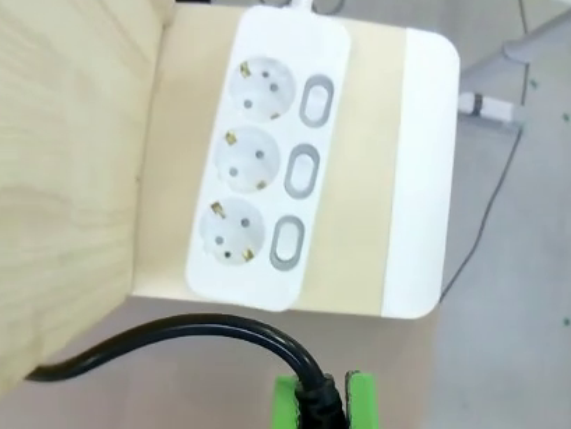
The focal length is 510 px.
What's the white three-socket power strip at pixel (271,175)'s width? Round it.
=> Something like 7 cm.
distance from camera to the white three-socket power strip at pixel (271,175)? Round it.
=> It's about 29 cm away.
